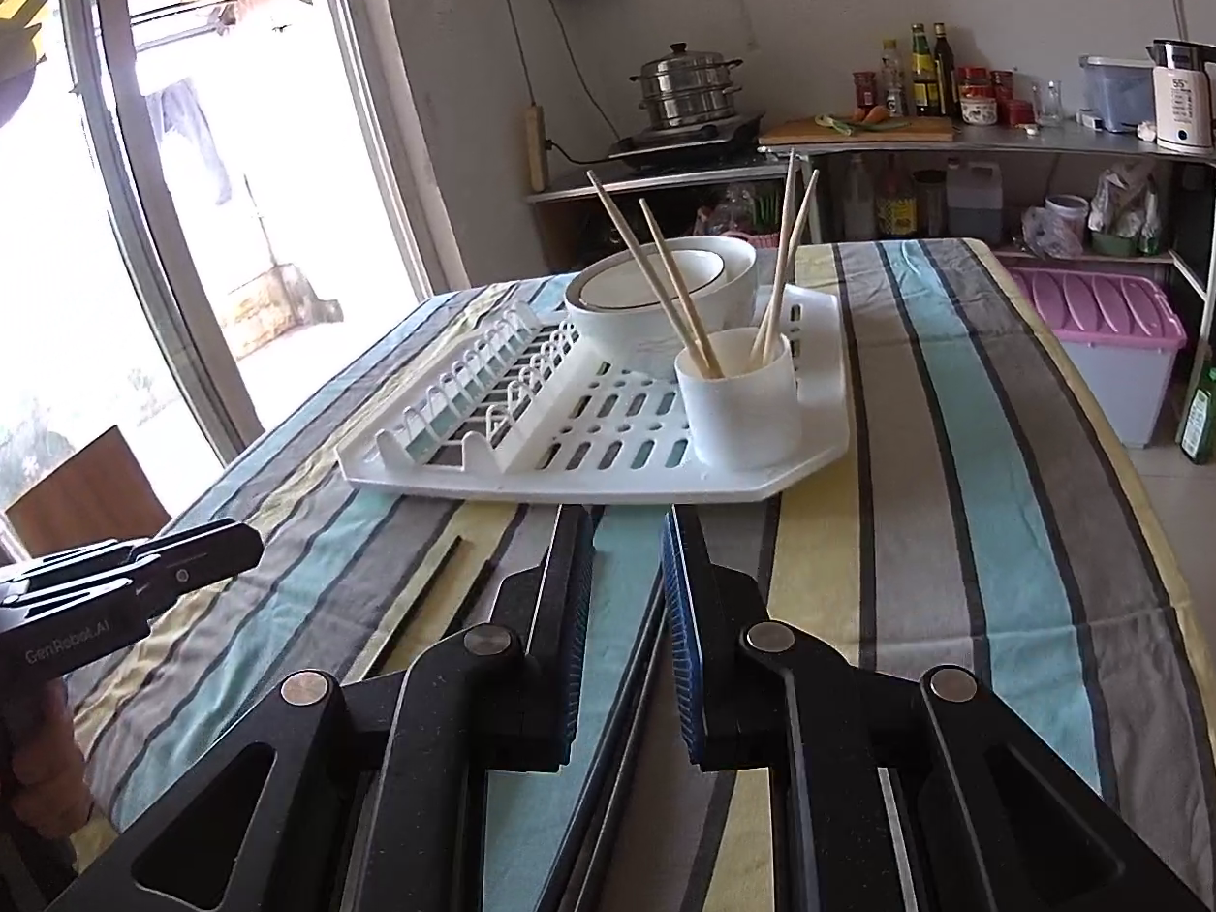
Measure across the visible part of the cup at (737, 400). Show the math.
True span ~ 6.3 cm
Endpoints: (685, 409), (797, 390)
Span in pixels = sqrt((797 - 685)**2 + (409 - 390)**2) = 114 px
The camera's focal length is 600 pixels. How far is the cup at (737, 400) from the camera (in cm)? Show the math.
Depth = focal length * true span / span in pixels = 600 * 6.3 / 114 = 33.2 cm
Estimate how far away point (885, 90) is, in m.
1.370
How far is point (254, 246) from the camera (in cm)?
327.8
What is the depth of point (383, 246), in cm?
142.4
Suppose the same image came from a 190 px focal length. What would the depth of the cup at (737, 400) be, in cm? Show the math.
Depth = focal length * true span / span in pixels = 190 * 6.3 / 114 = 10.5 cm
